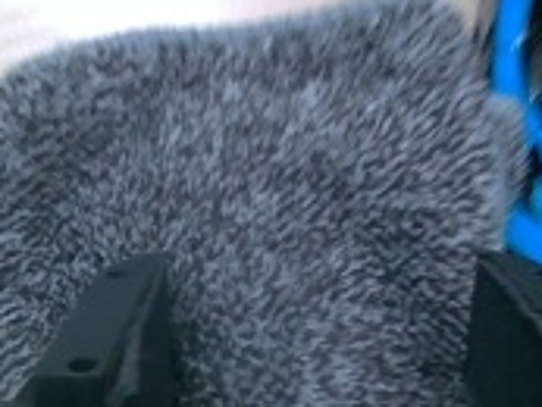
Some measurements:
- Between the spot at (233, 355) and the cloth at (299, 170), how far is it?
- Close to 1.5in.
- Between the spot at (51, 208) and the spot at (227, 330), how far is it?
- Close to 1.5in.
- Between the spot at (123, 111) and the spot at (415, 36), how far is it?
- Close to 2.3in.
